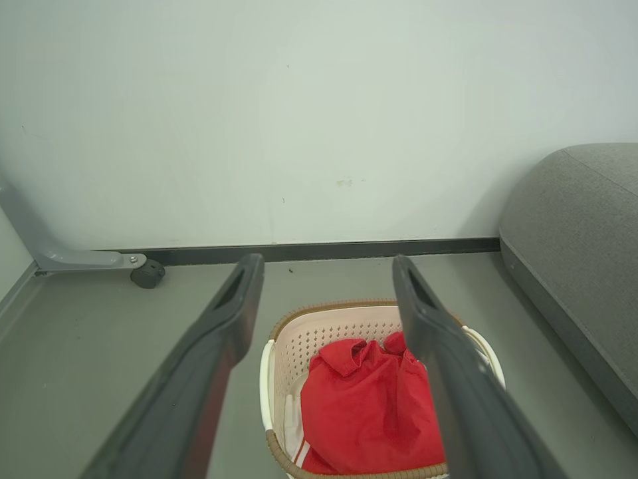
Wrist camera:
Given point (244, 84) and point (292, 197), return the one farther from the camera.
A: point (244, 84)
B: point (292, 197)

B

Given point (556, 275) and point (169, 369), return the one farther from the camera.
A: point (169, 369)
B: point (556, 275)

B

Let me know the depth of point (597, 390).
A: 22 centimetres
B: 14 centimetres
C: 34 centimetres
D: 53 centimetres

D

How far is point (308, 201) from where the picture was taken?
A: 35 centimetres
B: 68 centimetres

B

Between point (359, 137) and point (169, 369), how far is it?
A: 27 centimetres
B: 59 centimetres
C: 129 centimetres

B

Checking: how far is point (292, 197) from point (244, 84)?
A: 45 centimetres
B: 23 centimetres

B

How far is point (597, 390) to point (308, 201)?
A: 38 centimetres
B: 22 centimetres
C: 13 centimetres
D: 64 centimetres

D

